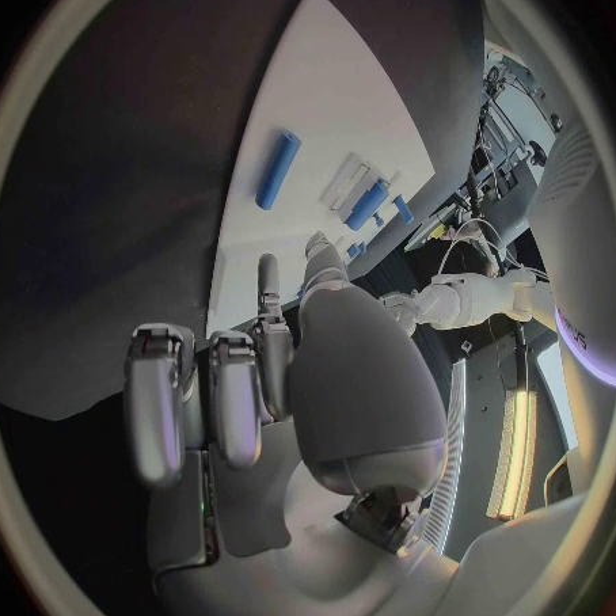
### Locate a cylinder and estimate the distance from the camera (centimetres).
280,168, 10.6 centimeters

